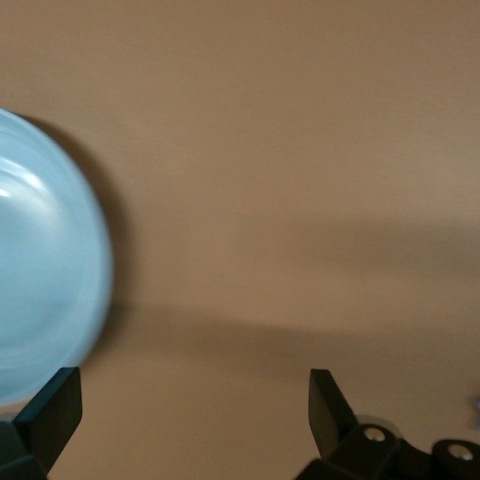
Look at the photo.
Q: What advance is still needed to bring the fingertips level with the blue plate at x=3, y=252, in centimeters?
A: 10.5 centimeters
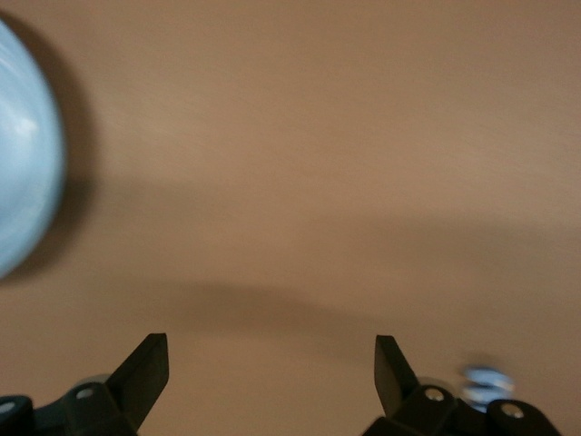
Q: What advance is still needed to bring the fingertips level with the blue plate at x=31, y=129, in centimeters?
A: 8.0 centimeters
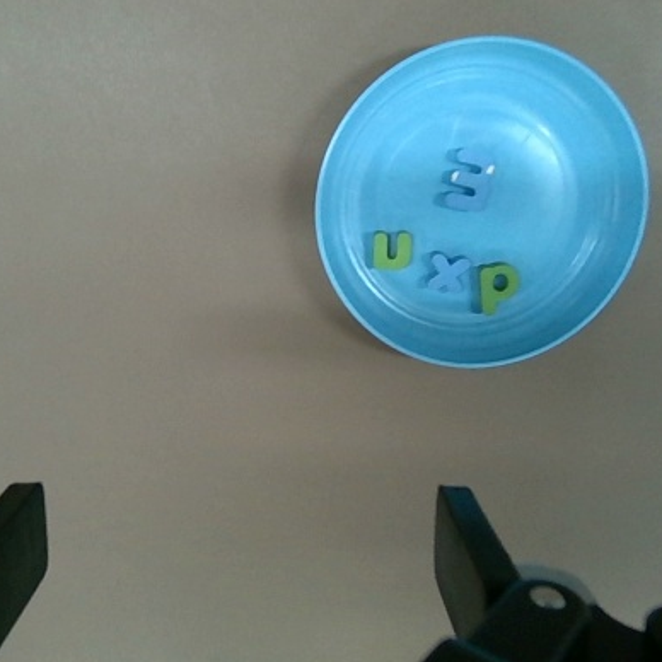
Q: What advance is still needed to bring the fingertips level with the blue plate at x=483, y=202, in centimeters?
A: 25.7 centimeters
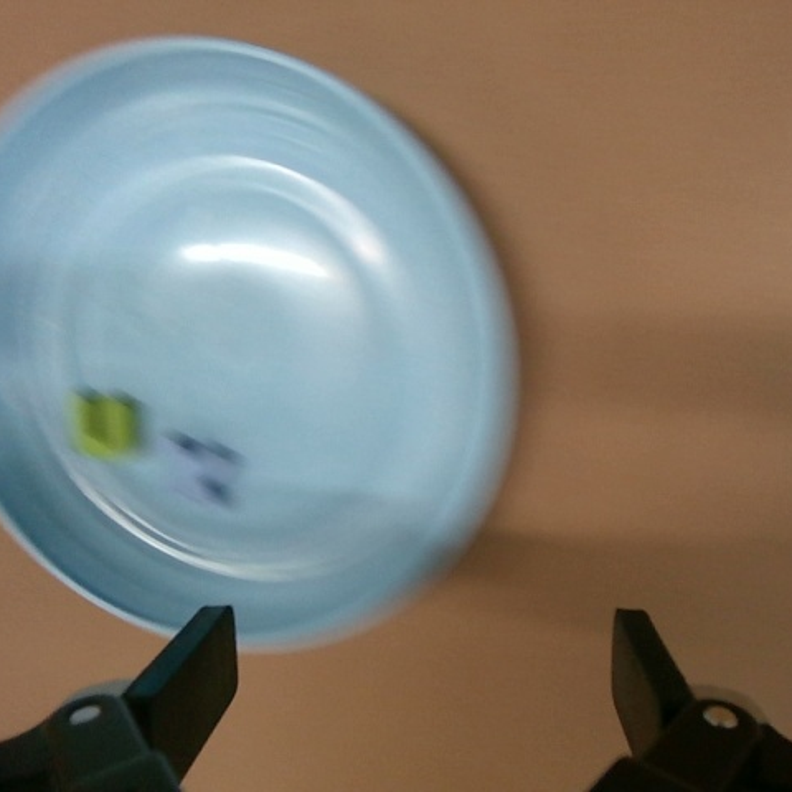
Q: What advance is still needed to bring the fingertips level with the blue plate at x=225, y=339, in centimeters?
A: 7.2 centimeters
